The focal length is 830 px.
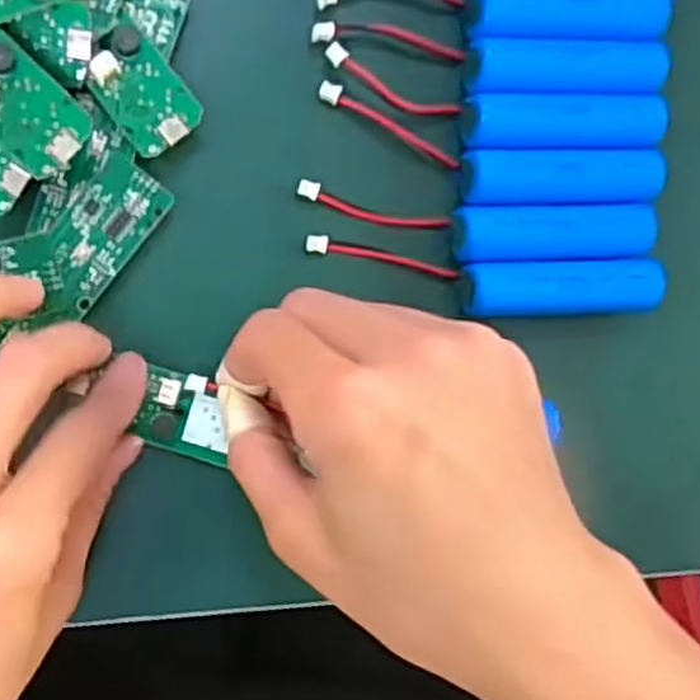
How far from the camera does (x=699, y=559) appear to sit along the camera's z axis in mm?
335

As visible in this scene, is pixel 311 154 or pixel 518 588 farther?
pixel 311 154

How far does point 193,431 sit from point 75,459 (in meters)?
0.055

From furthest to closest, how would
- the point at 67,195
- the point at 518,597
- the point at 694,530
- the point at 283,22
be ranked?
the point at 694,530 > the point at 283,22 > the point at 67,195 > the point at 518,597

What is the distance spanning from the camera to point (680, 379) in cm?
34.8

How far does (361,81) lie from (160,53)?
0.235 ft

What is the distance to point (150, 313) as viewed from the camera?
281 millimetres

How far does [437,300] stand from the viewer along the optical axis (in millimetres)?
310

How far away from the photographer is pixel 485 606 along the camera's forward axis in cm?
21.5

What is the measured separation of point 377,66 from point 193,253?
3.72 inches

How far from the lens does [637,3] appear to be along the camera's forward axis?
0.314m

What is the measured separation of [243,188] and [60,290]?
0.241 feet

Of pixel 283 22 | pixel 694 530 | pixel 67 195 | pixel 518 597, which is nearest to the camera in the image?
pixel 518 597

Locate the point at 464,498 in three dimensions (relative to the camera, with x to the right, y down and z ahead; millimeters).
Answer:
(27, 38, 215)

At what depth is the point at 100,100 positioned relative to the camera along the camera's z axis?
0.274 metres

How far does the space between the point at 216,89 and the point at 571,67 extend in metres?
0.121

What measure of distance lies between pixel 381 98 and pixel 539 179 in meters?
0.062

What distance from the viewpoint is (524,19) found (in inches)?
12.01

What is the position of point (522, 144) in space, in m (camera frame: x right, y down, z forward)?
(0.056, -0.070, 0.304)

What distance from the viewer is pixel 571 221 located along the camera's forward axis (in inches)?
11.94

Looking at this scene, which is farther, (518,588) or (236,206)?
(236,206)

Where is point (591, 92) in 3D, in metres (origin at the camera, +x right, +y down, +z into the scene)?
(0.079, -0.087, 0.308)

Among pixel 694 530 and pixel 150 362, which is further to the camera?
pixel 694 530
